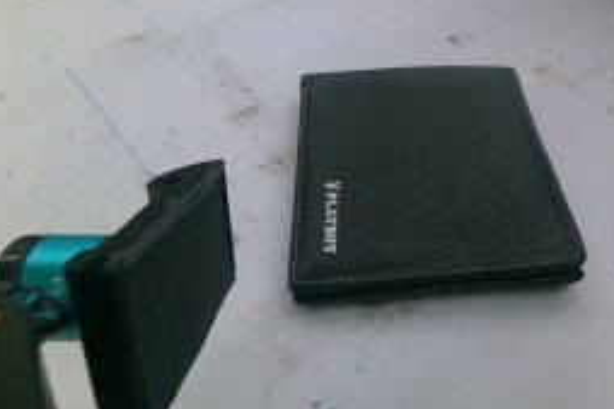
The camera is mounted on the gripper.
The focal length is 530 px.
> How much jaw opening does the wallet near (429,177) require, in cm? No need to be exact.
roughly 10 cm
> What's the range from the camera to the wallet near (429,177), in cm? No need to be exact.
Somewhere near 20 cm.
